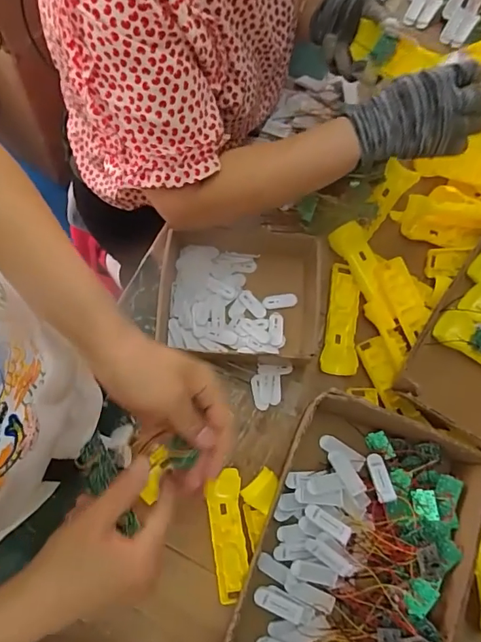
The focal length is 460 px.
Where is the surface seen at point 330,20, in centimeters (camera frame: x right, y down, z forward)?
(10.9, -37.9, 63.8)

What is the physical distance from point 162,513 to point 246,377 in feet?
1.071

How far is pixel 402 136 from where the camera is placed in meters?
0.535

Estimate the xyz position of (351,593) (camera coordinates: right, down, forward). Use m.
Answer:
(0.128, 0.325, 0.532)

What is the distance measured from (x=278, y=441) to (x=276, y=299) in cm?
20.1

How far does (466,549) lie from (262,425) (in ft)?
0.893

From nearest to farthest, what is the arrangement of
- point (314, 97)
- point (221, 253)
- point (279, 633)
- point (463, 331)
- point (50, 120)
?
point (279, 633), point (463, 331), point (221, 253), point (314, 97), point (50, 120)

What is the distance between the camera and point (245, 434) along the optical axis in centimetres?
62.0

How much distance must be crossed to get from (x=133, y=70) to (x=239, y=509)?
0.517m

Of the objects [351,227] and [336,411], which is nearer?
[336,411]

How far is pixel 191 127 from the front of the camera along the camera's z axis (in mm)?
497

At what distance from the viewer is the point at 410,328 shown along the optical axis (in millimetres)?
658

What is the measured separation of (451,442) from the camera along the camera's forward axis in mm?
548

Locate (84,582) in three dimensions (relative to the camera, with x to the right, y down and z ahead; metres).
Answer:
(-0.104, 0.175, 0.280)

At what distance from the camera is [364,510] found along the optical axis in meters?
0.548

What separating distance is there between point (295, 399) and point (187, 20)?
17.87 inches

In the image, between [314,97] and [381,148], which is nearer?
[381,148]

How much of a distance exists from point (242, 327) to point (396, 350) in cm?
21.6

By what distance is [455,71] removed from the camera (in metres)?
0.511

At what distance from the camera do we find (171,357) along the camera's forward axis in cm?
34.5

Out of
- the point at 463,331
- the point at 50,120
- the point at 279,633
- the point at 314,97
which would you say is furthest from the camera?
the point at 50,120

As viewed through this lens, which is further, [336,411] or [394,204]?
[394,204]

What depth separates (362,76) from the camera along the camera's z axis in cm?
60.8
